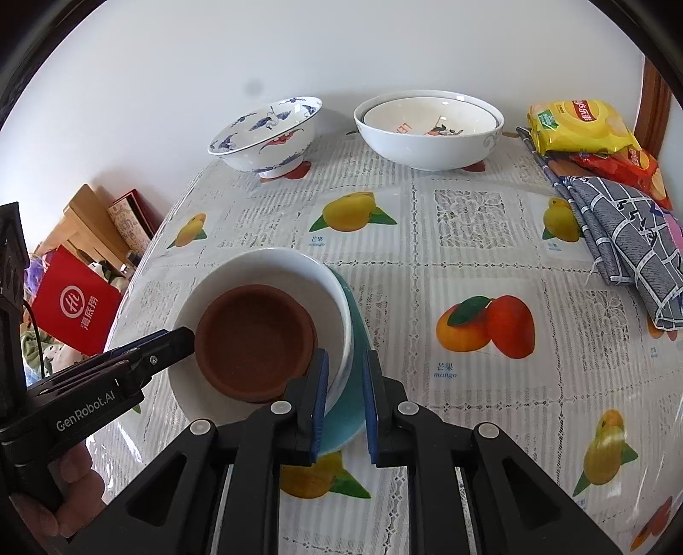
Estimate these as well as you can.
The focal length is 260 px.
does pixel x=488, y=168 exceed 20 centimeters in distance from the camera Yes.
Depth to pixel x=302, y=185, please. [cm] About 32.9 centimeters.
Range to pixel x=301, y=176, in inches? About 13.6 inches.
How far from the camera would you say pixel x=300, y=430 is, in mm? About 71 millimeters.
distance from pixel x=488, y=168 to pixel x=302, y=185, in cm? About 25.3 centimeters.
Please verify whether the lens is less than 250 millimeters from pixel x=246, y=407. Yes.
